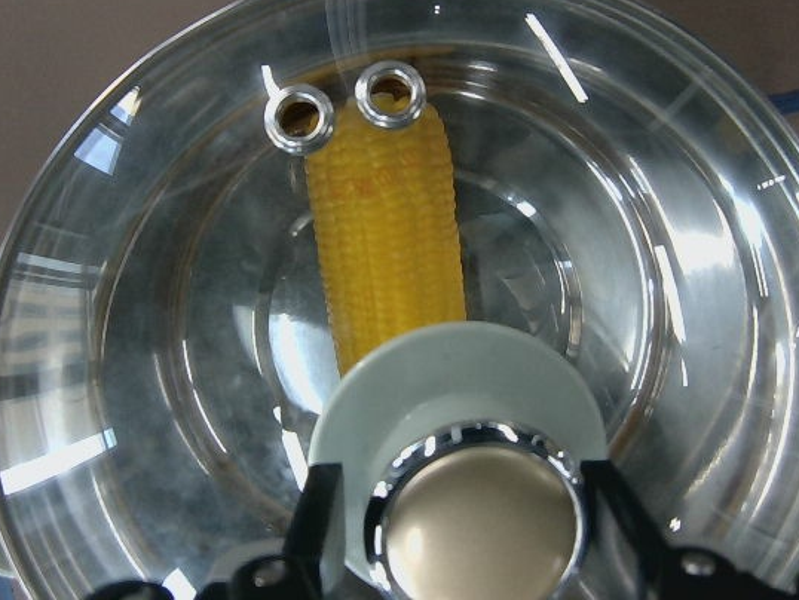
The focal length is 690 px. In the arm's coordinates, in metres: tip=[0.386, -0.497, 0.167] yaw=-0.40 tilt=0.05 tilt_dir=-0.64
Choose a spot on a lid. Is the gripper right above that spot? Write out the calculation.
Lid: pixel (646, 217)
Where the gripper would land: (459, 497)
Offset right in the picture ≈ 0.081 m
Offset up in the picture ≈ 0.057 m
Picture right, in the arm's axes = (cos(yaw), sin(yaw)) = (cos(-0.40), sin(-0.40)) = (0.921, -0.389)
Picture up, in the arm's axes = (-sin(yaw), cos(yaw)) = (0.389, 0.921)
Move = offset right · picture right + offset up · picture up = 0.081 · (0.921, -0.389) + 0.057 · (0.389, 0.921) = (0.097, 0.021) m
New position = tip + move = (0.386, -0.497) + (0.097, 0.021) = (0.483, -0.476) m
Distance to move = √(0.097² + 0.021²) = 0.099 m
Lined up (within 0.02 m)? 0.099 ≥ 0.02, so no
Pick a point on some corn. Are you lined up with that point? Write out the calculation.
Corn: pixel (379, 183)
Where the gripper would land: (459, 497)
Offset right in the picture ≈ -0.016 m
Offset up in the picture ≈ 0.072 m
Picture right, in the arm's axes = (cos(yaw), sin(yaw)) = (cos(-0.40), sin(-0.40)) = (0.921, -0.389)
Picture up, in the arm's axes = (-sin(yaw), cos(yaw)) = (0.389, 0.921)
Move = offset right · picture right + offset up · picture up = -0.016 · (0.921, -0.389) + 0.072 · (0.389, 0.921) = (0.013, 0.073) m
New position = tip + move = (0.386, -0.497) + (0.013, 0.073) = (0.399, -0.424) m
Distance to move = √(0.013² + 0.073²) = 0.074 m
Lined up (within 0.02 m)? 0.074 ≥ 0.02, so no
